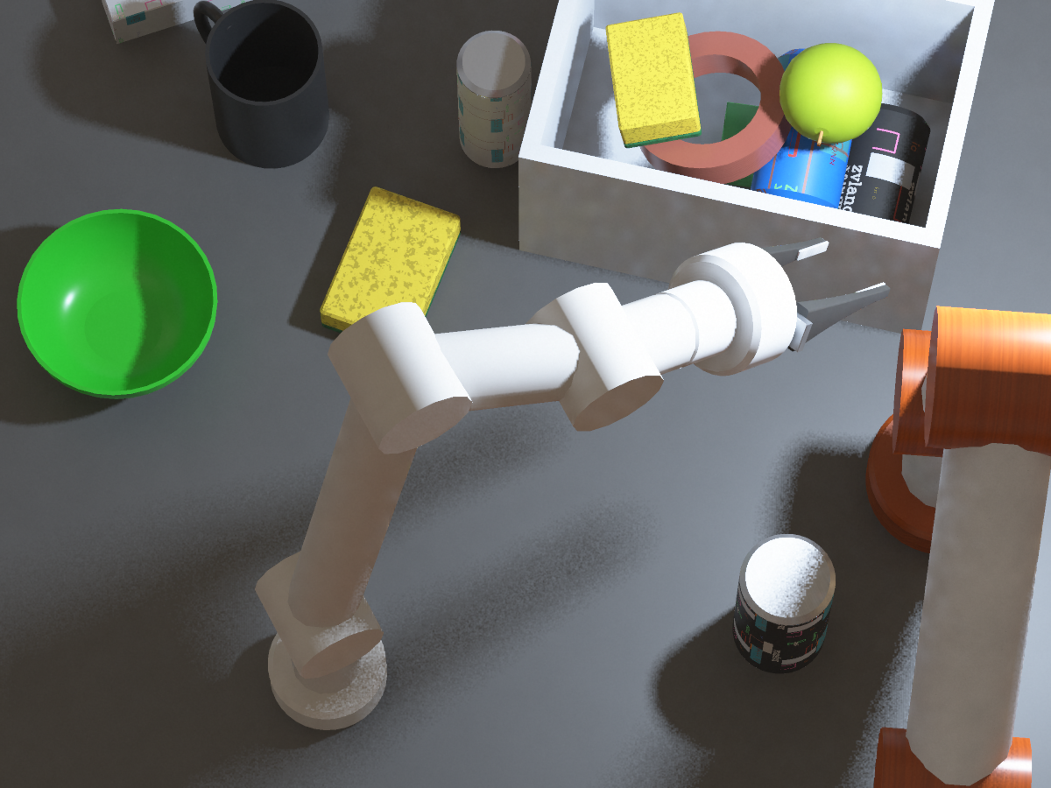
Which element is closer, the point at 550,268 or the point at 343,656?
the point at 343,656

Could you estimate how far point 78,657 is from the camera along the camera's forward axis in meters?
3.123

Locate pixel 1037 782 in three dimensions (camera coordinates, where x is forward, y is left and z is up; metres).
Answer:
(3.090, -0.359, -0.273)

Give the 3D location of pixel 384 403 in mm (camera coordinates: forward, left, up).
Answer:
(2627, 84, -5)

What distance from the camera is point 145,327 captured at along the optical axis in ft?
10.524

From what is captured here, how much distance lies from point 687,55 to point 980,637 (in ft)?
2.020

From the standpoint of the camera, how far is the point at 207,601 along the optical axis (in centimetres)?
313.8

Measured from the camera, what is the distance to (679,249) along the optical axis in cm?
316.1

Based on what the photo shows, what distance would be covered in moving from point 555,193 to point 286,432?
0.265 m

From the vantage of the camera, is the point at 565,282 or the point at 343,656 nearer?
the point at 343,656

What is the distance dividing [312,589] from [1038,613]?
55.8cm

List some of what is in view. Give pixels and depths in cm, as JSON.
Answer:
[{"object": "sponge", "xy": [653, 80], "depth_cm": 312.1}]

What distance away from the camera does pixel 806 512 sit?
3161 mm

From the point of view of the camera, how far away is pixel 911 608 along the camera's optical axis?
3.135 metres

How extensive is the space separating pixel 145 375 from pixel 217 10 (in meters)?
0.270

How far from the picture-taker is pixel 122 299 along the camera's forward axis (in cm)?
321.5

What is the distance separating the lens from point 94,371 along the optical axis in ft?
10.474
